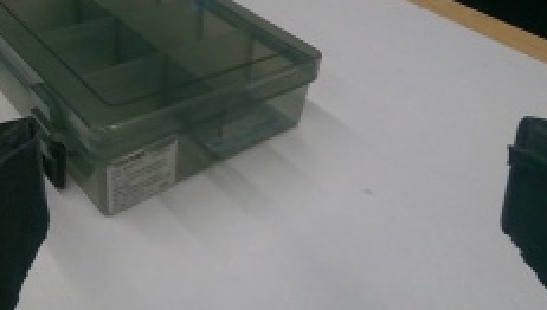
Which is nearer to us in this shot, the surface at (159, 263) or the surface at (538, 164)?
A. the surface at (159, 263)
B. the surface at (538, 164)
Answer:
B
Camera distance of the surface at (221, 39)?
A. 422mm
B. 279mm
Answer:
B
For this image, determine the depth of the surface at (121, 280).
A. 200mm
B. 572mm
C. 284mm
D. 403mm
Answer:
A
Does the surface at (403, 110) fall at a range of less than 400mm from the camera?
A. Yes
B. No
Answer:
A
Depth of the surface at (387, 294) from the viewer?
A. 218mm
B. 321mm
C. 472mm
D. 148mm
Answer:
A
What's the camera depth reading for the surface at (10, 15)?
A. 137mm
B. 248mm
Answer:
B
